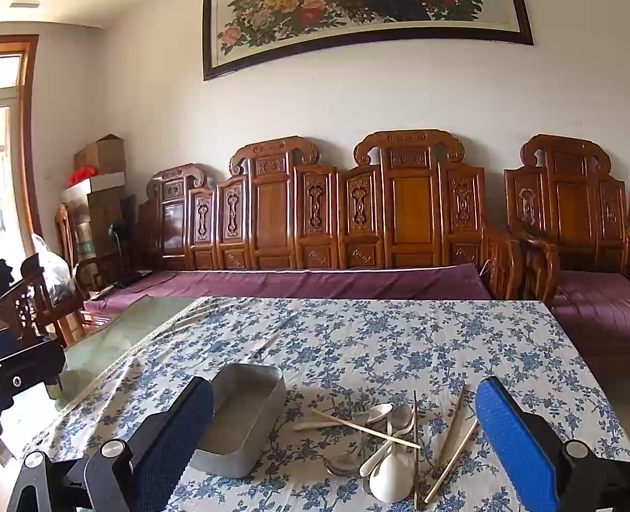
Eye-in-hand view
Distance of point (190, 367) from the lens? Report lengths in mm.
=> 644 mm
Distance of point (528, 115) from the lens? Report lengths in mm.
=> 1208 mm
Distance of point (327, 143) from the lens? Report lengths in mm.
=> 1577 mm
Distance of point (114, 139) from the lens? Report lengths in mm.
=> 1930 mm
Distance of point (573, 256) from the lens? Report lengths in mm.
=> 1155 mm
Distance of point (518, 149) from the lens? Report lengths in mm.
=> 1266 mm
